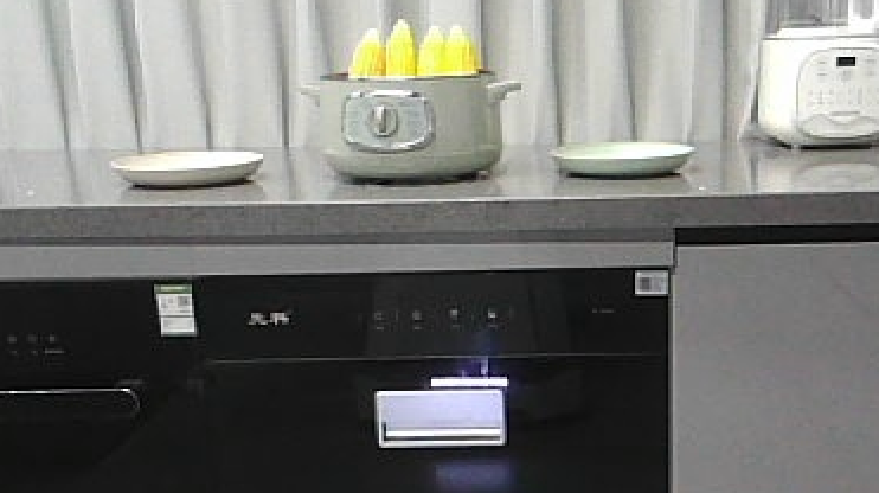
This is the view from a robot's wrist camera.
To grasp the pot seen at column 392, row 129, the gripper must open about twelve centimetres.
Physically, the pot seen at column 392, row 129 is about twenty-three centimetres in length.
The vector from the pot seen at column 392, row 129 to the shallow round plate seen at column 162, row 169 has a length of thirty-one centimetres.
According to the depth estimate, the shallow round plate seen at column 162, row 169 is one hundred fifty-three centimetres from the camera.
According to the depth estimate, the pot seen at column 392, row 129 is one hundred forty-eight centimetres from the camera.
